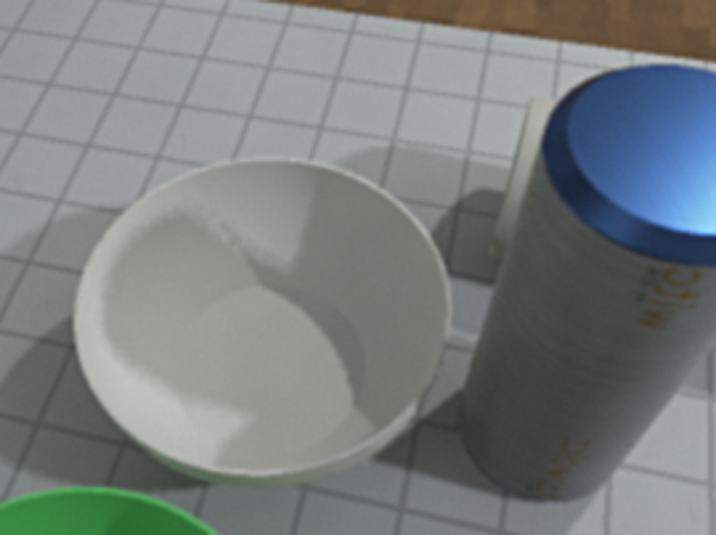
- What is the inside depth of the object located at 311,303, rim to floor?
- 1.6 in.
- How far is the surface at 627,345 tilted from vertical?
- 0 degrees.
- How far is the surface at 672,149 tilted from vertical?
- 90 degrees.
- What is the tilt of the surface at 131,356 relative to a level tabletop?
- 52 degrees.
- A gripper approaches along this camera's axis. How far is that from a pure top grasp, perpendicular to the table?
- 35 degrees.
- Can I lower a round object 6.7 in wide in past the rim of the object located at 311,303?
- No.
